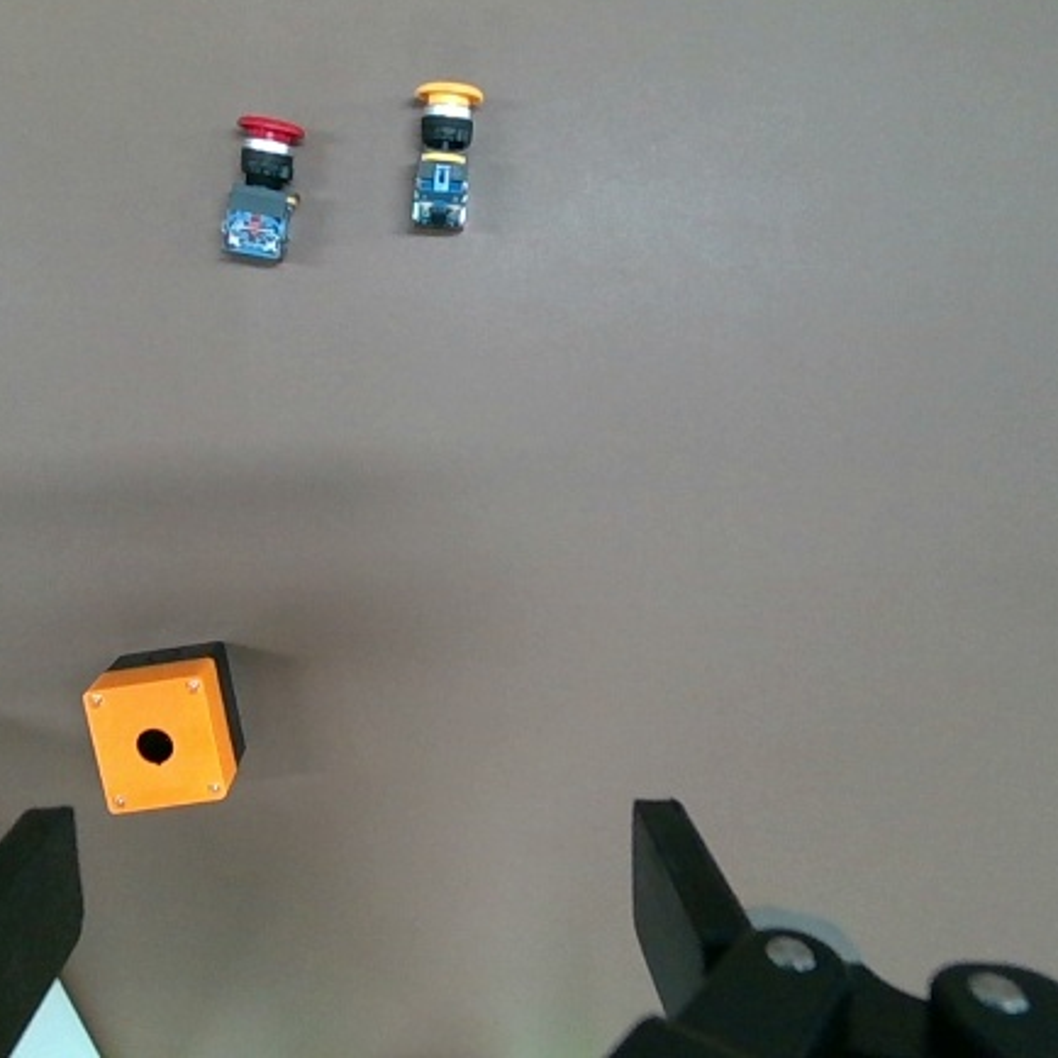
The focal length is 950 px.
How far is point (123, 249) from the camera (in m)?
0.57
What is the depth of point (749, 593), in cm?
59.4
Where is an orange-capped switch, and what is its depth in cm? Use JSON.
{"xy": [164, 727], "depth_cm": 54.8}
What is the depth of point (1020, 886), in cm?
62.3
